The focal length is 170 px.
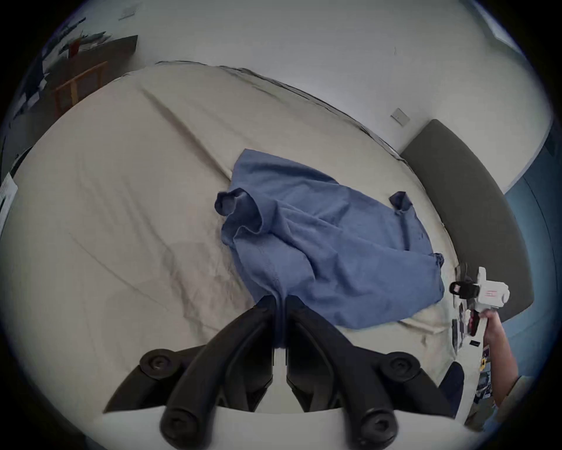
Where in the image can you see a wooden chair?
[74, 92]

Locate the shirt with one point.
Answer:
[320,244]

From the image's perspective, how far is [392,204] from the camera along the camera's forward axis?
0.450m

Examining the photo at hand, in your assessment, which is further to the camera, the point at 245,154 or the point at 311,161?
the point at 311,161

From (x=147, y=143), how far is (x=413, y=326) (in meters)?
0.609

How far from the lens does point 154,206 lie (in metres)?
0.175

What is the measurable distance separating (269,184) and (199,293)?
18.5 centimetres

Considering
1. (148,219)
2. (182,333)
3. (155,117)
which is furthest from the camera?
(155,117)

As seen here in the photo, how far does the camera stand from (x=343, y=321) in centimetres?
18.2

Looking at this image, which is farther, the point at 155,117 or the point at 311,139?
the point at 311,139

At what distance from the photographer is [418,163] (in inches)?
38.34

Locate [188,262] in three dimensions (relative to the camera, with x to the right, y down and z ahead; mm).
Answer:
(-102, 42, 163)

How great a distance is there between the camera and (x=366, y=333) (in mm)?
193

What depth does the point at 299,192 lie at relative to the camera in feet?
0.875

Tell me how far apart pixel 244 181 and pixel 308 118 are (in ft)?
1.562

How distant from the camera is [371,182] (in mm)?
465

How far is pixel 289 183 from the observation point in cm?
27.6

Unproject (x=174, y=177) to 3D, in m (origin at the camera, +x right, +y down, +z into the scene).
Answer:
(-0.156, -0.070, 0.207)

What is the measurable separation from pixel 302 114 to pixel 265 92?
19.6cm
